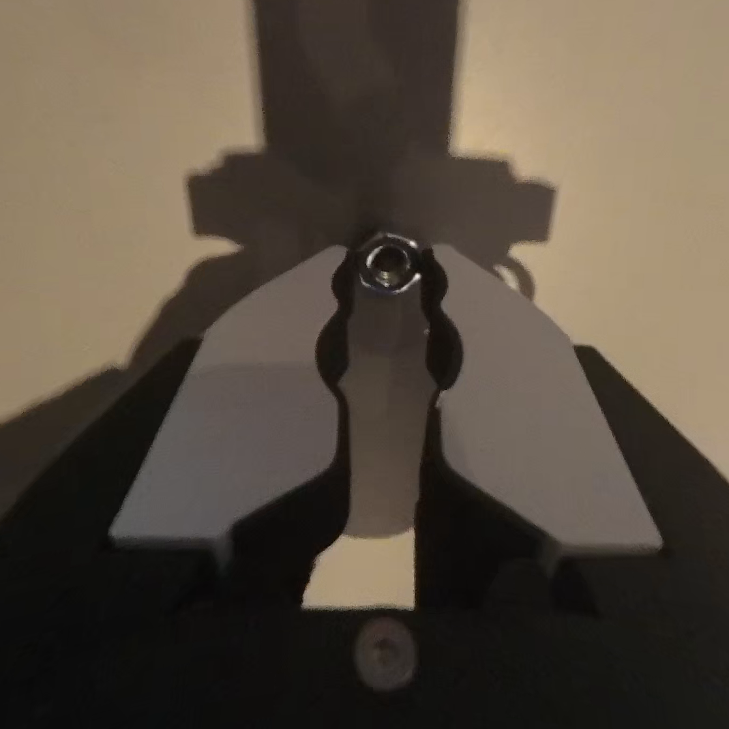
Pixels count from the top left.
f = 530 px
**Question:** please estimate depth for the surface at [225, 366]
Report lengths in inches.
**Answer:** Looking through the camera, the surface at [225, 366] is about 3.5 in away.

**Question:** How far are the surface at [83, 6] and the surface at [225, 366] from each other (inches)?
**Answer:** Going straight from the surface at [83, 6] to the surface at [225, 366] covers 3.7 in.

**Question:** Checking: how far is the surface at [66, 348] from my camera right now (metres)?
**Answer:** The z-distance from the camera to the surface at [66, 348] is 0.162 m.

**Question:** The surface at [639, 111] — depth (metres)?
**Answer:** The distance between the lens and the surface at [639, 111] is 0.120 m.

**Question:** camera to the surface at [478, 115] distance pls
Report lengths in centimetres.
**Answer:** Along the camera's viewing axis, the surface at [478, 115] is 12.2 cm out.

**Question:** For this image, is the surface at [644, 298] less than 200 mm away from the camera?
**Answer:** Yes

